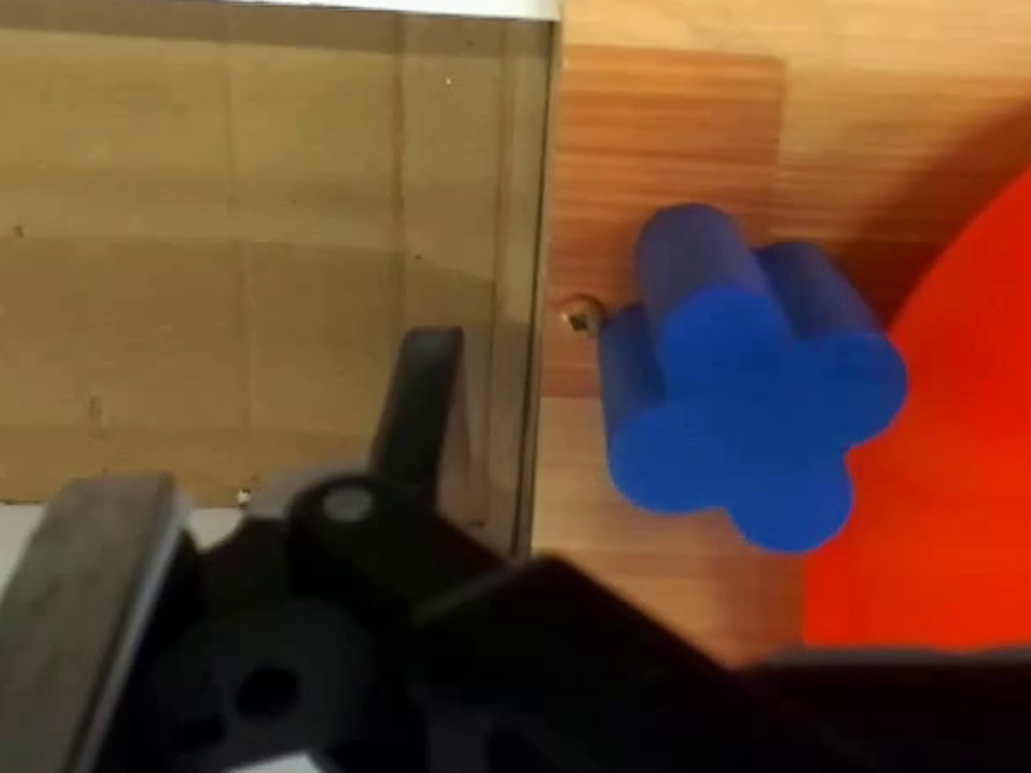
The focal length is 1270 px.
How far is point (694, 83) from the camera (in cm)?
20.9
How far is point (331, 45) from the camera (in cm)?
30.2
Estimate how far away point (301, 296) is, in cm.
32.5
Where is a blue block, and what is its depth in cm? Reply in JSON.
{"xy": [749, 364], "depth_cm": 18.4}
